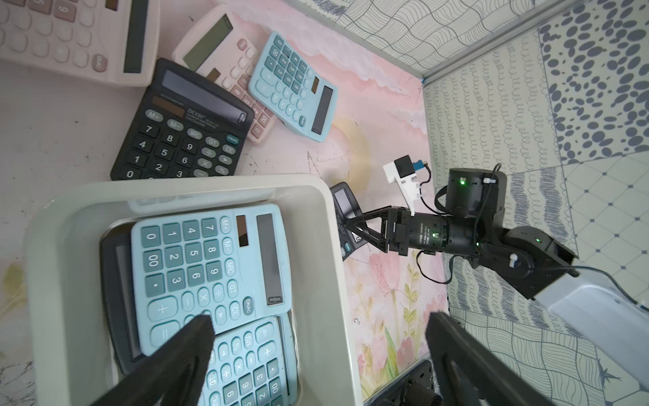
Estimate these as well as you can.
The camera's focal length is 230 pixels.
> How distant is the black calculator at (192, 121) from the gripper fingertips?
Estimated at 281 millimetres.
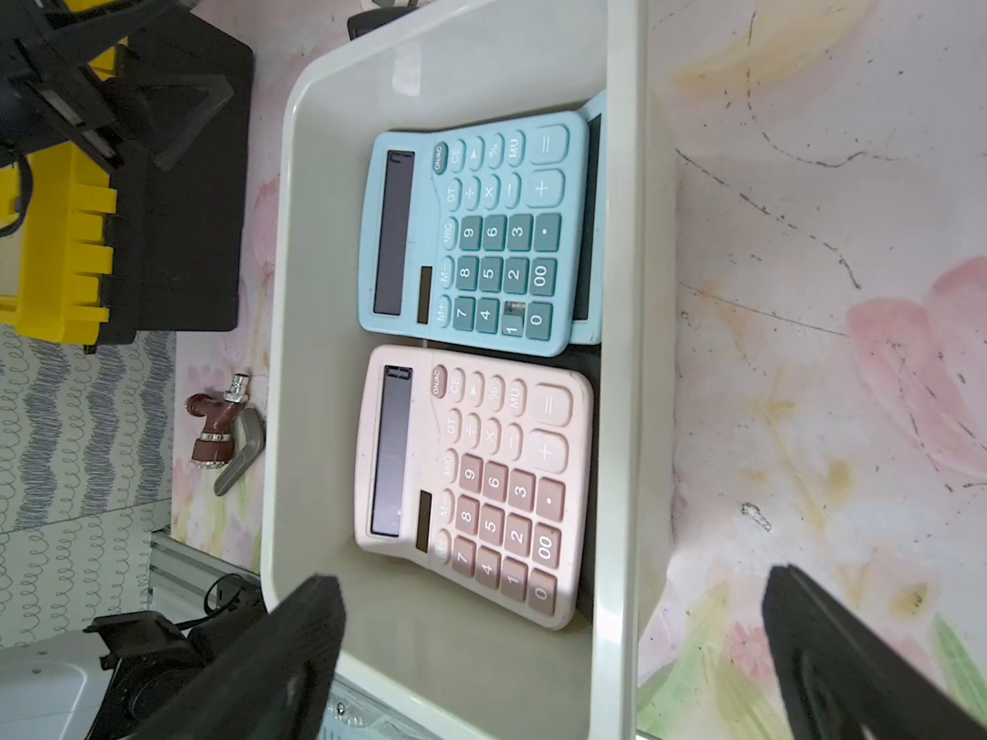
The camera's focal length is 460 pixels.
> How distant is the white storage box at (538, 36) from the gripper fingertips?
Estimated at 209 millimetres.
